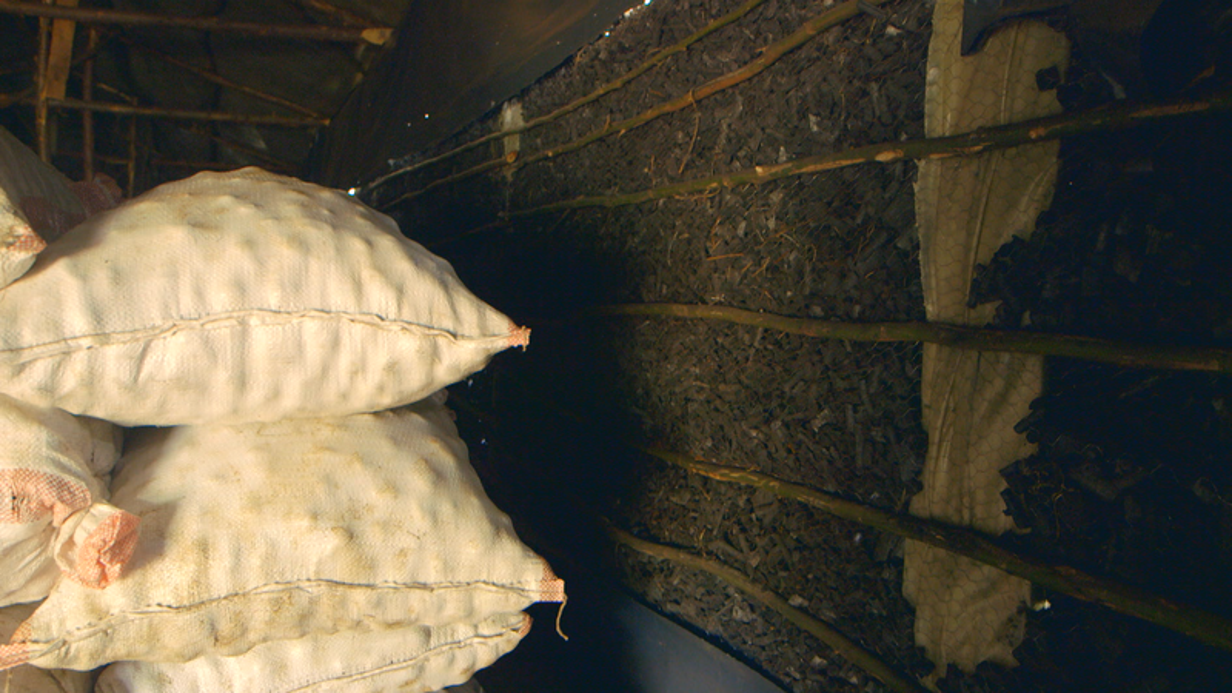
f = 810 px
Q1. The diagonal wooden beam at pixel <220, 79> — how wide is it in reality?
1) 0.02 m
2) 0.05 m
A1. 2

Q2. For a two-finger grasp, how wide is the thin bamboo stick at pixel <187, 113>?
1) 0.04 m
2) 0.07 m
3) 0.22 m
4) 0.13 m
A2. 1

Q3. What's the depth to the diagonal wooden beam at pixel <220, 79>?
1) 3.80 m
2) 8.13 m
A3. 1

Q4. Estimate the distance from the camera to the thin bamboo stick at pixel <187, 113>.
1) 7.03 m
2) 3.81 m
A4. 2

